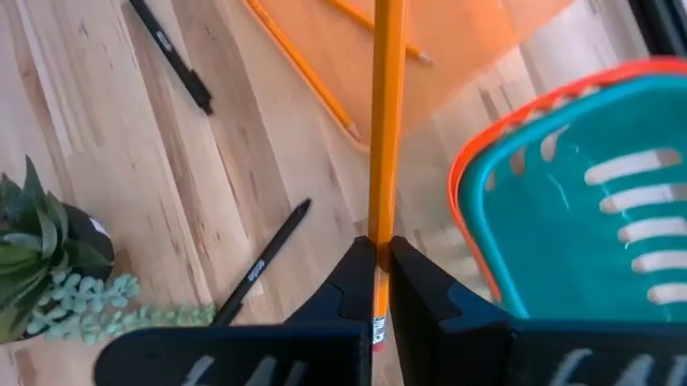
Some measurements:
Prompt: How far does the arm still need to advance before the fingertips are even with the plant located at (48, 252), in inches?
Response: Roughly 3.7 in ahead of the tips.

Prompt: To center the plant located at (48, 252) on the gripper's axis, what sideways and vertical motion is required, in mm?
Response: Shift 201 mm to the left and 56 mm down.

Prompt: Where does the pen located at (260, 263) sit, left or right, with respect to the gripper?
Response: left

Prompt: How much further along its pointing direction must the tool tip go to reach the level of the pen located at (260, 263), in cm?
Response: Looks like 14.5 cm.

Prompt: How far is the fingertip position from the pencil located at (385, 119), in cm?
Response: 4.2 cm from the fingertips.

